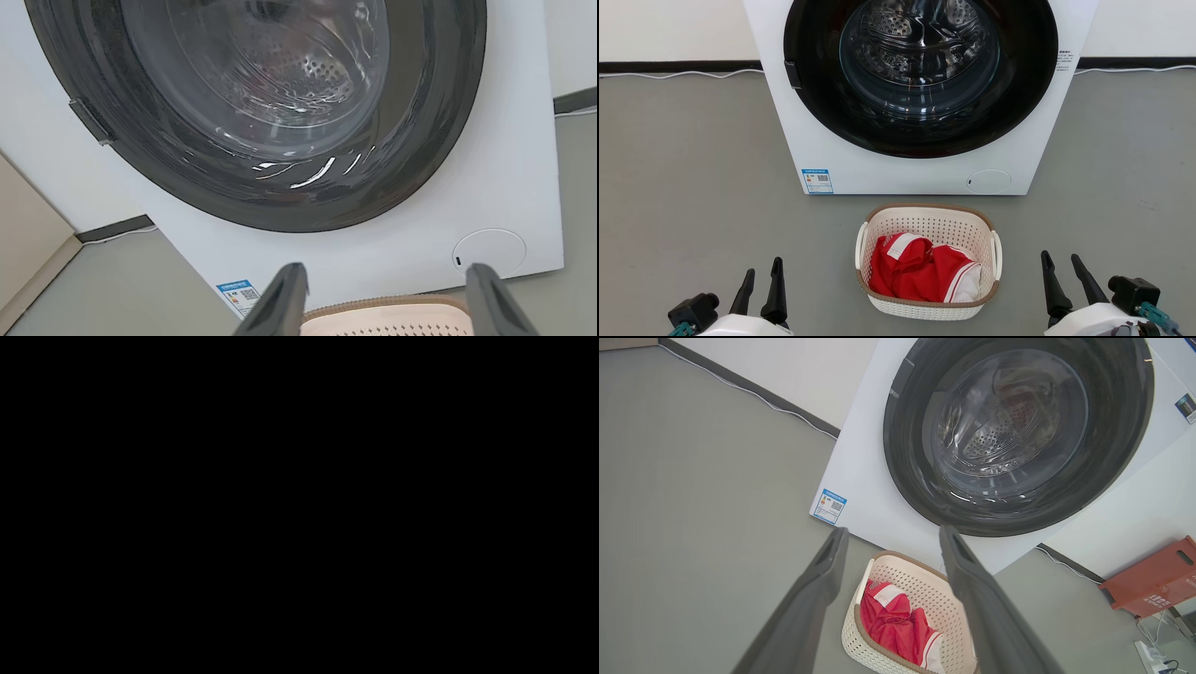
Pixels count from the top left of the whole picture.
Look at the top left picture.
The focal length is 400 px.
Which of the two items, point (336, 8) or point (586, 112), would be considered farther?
point (586, 112)

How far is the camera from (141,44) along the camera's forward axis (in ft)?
1.901

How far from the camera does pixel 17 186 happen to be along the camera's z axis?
5.250 ft

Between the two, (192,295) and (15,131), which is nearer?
(192,295)

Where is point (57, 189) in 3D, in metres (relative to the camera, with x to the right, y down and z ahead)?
(-0.845, 0.089, 1.623)

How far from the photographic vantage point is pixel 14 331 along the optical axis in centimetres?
140.2

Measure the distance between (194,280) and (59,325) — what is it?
0.483 metres

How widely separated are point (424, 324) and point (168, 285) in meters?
0.875

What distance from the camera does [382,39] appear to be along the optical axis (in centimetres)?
49.2

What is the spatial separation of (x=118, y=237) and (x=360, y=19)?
150.3 cm

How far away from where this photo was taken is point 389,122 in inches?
20.18

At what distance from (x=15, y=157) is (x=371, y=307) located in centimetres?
148.6

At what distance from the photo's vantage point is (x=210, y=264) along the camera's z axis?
29.30 inches

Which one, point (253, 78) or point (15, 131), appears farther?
point (15, 131)

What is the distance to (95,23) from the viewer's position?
55.7 centimetres

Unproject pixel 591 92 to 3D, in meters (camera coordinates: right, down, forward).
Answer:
(0.770, -0.210, 0.982)

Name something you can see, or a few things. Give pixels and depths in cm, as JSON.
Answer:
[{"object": "basket", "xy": [389, 330], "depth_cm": 52.8}]

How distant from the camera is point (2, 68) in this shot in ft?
4.577
